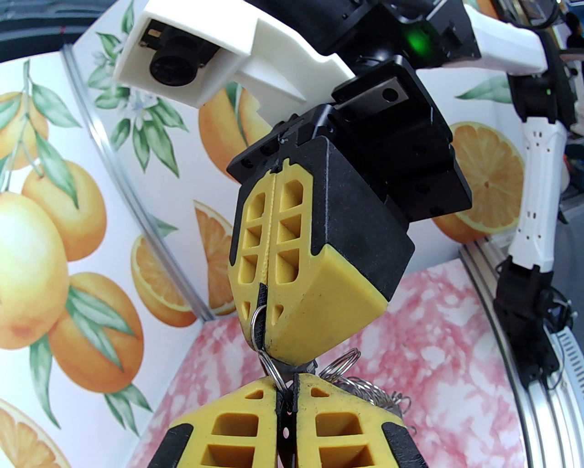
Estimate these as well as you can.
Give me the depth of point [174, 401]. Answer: Approximately 23.1 inches
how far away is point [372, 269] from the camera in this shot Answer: Approximately 3.7 inches
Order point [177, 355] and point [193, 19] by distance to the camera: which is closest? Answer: Point [193, 19]
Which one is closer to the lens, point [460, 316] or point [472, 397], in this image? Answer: Point [472, 397]
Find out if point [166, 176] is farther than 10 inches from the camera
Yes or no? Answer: Yes
